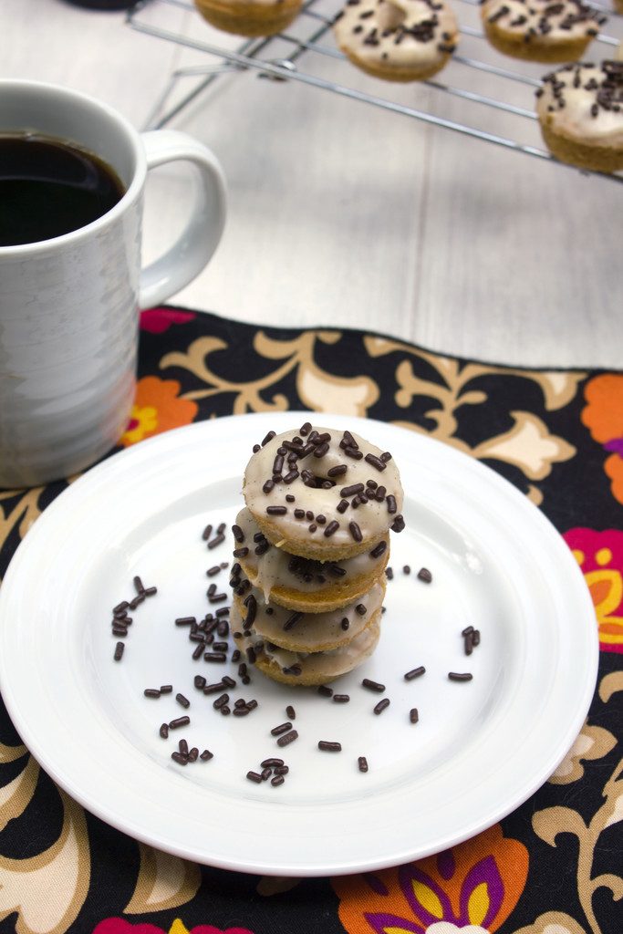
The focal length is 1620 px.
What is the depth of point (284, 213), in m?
0.745
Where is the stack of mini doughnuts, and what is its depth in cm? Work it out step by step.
Location: (313, 553)
Opposite edges: (295, 684), (329, 430)
Apparent span = √((329 − 295)² + (684 − 430)²) = 256 px
Real span ≈ 7.9 cm
Distance from the camera = focal length × real span / apparent span = 1620 × 7.9 / 256 = 50.0 cm
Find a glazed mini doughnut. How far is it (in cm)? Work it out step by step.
Location: (323, 493)
Opposite edges: (244, 474), (399, 510)
Apparent span = √((399 − 244)² + (510 − 474)²) = 159 px
Real span ≈ 4.8 cm
Distance from the camera = focal length × real span / apparent span = 1620 × 4.8 / 159 = 48.9 cm
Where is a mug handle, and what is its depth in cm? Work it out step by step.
Location: (198, 222)
Opposite edges: (171, 295), (194, 140)
Apparent span = √((194 − 171)² + (295 − 140)²) = 157 px
Real span ≈ 6.1 cm
Distance from the camera = focal length × real span / apparent span = 1620 × 6.1 / 157 = 62.9 cm
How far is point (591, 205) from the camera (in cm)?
77.1
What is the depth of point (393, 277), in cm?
71.5
